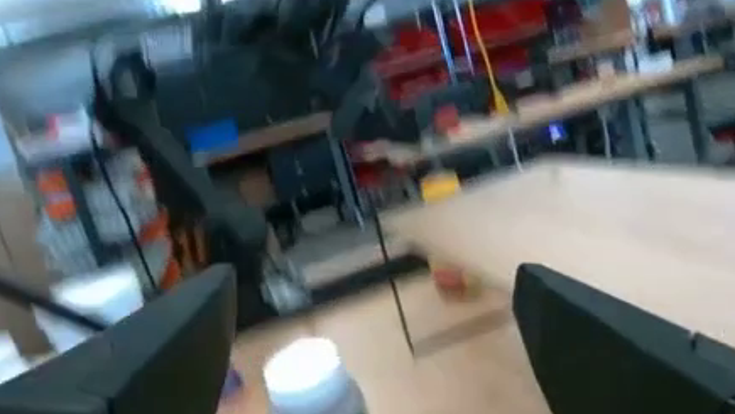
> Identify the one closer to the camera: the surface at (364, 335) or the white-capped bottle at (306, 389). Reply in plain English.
Of the white-capped bottle at (306, 389) and the surface at (364, 335), the one nearer the lens is the white-capped bottle at (306, 389).
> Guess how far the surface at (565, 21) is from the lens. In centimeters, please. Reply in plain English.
The depth of the surface at (565, 21) is 453.6 centimeters.
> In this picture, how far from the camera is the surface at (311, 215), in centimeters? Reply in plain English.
Looking through the camera, the surface at (311, 215) is about 425.3 centimeters away.
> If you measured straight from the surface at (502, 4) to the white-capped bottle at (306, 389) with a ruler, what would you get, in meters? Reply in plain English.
A string stretched from the surface at (502, 4) to the white-capped bottle at (306, 389) would measure 4.924 meters.
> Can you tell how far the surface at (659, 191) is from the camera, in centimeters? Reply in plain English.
The distance from the camera to the surface at (659, 191) is 39.9 centimeters.
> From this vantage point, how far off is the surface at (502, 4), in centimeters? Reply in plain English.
From the viewpoint of this photo, the surface at (502, 4) is 473.4 centimeters away.
